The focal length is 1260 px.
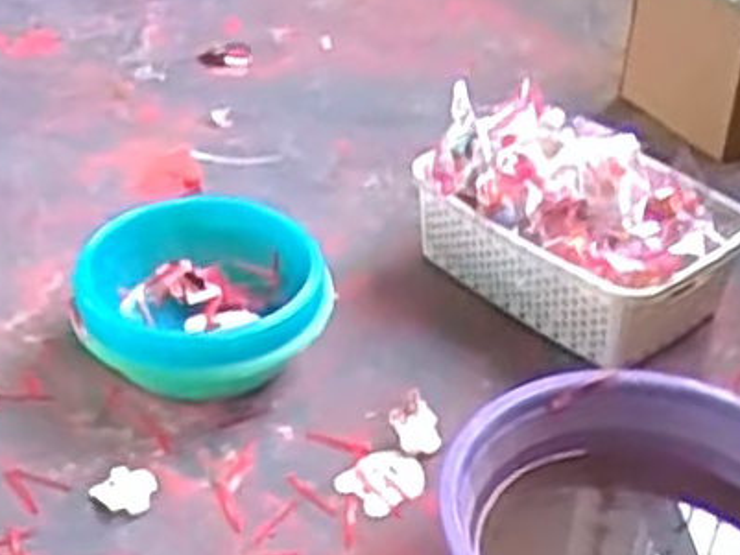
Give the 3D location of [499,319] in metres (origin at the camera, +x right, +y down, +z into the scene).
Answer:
(0.124, 0.042, 1.258)

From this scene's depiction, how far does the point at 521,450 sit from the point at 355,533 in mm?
150

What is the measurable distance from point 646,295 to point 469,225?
0.181 metres

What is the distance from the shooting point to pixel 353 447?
44.08 inches

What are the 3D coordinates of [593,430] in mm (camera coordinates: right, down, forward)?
(175, 122, 1034)

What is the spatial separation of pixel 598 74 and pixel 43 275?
0.755 m

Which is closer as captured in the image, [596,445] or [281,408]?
[596,445]

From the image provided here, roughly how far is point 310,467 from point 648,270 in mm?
339

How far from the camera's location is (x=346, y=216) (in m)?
1.453

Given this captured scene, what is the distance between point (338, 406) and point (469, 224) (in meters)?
0.222

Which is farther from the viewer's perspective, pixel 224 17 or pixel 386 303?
pixel 224 17

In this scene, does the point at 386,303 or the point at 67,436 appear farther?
the point at 386,303

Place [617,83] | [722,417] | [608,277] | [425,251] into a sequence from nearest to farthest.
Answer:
[722,417]
[608,277]
[425,251]
[617,83]

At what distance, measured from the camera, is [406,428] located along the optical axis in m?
1.107

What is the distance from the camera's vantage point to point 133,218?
48.09 inches

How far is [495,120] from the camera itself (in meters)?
1.256

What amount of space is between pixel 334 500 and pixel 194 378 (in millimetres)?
158

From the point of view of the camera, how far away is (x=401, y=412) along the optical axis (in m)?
1.099

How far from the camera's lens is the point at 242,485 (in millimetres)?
1076

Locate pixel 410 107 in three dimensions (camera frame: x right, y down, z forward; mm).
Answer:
(48, -208, 1574)

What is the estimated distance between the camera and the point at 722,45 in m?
1.552

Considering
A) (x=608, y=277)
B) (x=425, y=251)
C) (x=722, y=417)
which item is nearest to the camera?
(x=722, y=417)

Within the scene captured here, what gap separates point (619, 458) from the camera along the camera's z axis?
3.442ft
